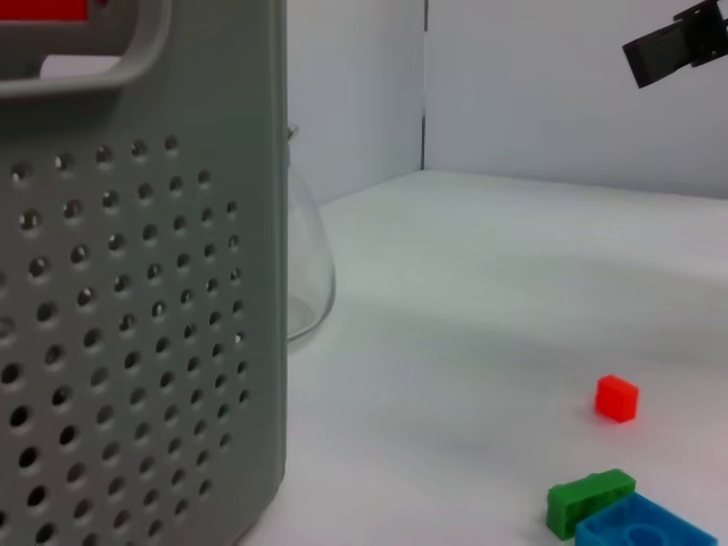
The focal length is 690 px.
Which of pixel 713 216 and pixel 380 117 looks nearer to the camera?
pixel 713 216

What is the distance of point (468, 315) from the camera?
0.430m

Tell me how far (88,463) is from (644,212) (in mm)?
604

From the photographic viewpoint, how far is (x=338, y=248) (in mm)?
564

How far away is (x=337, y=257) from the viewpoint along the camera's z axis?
54.1 cm

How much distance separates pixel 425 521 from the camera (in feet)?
0.825

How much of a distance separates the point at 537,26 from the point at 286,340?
63.6 cm

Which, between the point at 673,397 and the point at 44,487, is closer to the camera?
the point at 44,487

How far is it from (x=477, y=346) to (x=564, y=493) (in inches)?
5.92

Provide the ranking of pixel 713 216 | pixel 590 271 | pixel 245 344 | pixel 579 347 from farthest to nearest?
pixel 713 216 → pixel 590 271 → pixel 579 347 → pixel 245 344

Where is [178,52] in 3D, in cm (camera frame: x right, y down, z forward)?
(-4.3, -5.4, 16.8)

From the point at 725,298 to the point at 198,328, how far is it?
1.258ft

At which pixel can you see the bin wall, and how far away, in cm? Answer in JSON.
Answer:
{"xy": [135, 340], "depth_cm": 17.3}

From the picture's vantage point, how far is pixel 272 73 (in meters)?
0.203

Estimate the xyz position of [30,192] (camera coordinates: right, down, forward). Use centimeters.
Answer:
(-6.6, -1.7, 14.2)

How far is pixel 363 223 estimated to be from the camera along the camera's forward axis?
63.4 centimetres

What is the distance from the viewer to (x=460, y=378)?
353 millimetres

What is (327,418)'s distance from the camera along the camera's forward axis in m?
0.318
